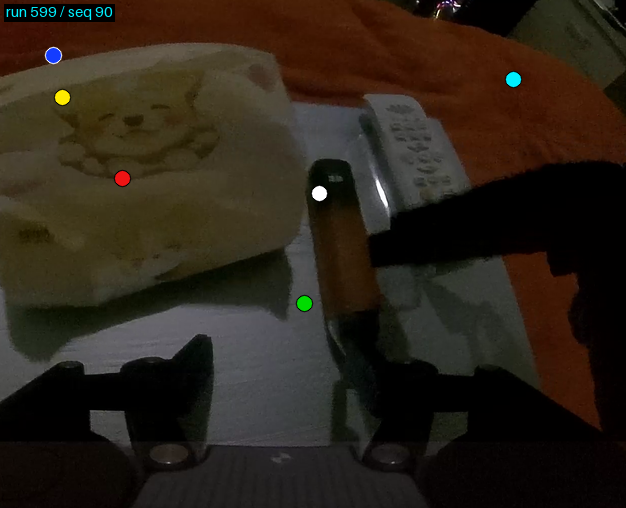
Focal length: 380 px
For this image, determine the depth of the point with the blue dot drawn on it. 25.0 cm.
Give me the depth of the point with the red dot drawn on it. 12.9 cm.
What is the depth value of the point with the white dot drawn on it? 20.9 cm.
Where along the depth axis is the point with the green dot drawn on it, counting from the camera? 19.4 cm.
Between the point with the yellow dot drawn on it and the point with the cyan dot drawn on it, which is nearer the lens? The point with the yellow dot drawn on it.
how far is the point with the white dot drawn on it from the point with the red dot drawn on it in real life 11.0 cm.
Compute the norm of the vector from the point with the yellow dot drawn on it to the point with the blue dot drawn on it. 23.7 cm.
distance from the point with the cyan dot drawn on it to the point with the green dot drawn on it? 49.6 cm.
